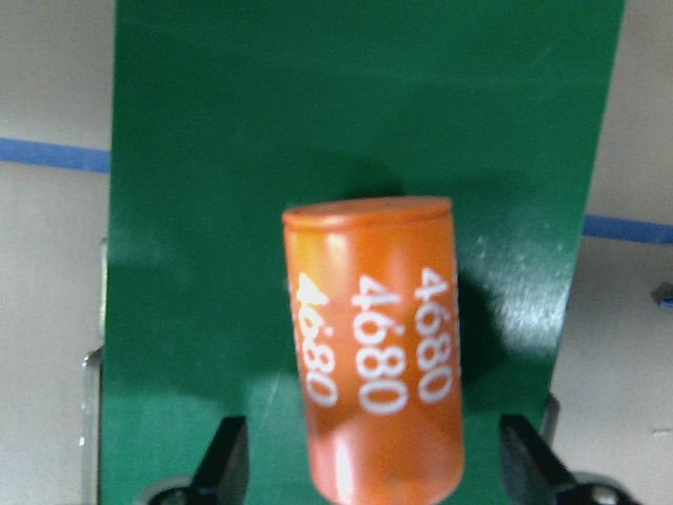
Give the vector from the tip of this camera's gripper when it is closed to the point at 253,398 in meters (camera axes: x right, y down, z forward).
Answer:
(-0.041, -0.010, 0.003)

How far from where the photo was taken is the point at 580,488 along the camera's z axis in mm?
110

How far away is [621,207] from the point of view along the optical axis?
0.232 m

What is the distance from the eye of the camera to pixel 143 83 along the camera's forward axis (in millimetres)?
142

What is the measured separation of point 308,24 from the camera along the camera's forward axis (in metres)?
0.141

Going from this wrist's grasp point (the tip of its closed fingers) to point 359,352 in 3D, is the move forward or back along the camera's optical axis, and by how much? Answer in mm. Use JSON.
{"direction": "back", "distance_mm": 35}

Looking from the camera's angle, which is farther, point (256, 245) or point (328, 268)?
point (256, 245)

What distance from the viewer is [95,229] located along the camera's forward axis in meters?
0.220

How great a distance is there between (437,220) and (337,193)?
38mm

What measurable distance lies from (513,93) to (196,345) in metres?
0.127

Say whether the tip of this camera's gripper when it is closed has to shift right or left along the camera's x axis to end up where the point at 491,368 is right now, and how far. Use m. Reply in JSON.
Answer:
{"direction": "right", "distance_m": 0.039}

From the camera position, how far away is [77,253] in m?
0.221

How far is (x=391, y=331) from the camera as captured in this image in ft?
0.405

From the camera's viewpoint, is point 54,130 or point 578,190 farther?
point 54,130

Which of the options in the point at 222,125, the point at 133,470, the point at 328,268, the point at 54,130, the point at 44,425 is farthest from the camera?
the point at 44,425

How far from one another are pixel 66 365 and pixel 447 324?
191 millimetres

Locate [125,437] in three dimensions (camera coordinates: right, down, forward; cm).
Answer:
(-7.2, 6.2, 16.3)

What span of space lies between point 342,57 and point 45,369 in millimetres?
201

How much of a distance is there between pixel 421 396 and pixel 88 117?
0.597 feet

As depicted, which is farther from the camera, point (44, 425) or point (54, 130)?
point (44, 425)

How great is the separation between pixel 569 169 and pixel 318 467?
119 millimetres

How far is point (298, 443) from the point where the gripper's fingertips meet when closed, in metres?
0.028

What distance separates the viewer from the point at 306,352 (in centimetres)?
13.4

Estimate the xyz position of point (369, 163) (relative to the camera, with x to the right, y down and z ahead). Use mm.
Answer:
(9, -27, 150)

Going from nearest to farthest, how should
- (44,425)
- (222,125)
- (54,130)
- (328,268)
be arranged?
1. (328,268)
2. (222,125)
3. (54,130)
4. (44,425)

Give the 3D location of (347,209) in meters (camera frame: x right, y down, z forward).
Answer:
(0.002, -0.011, 0.128)

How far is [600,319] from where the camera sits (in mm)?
242
